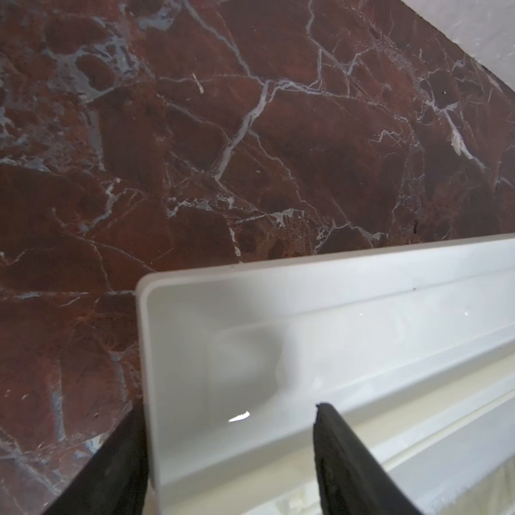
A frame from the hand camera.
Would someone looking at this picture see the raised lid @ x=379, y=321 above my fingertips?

yes

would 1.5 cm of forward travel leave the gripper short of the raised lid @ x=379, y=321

yes

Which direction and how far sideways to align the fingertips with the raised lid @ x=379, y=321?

0.063 m right

